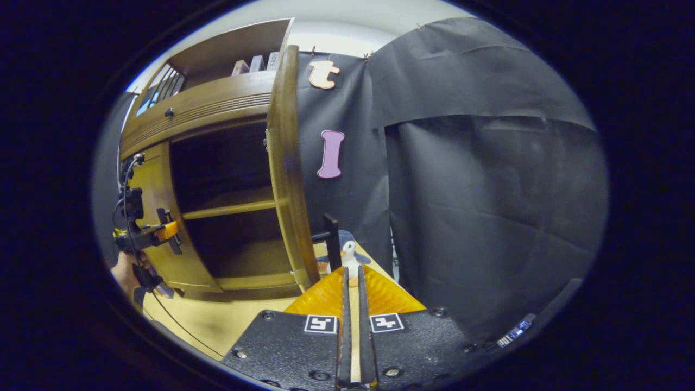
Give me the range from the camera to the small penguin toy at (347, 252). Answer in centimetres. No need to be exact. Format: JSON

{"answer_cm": 52}

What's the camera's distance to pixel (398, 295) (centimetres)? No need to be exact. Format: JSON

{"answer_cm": 9}

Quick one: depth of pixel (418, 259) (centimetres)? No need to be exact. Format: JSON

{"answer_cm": 74}

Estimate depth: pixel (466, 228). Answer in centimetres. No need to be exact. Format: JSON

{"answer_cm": 49}

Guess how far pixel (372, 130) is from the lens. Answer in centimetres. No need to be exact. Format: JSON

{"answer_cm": 102}

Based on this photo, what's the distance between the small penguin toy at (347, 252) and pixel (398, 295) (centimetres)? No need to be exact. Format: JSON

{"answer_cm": 45}

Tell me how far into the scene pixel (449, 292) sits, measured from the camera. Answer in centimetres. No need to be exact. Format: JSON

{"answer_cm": 54}

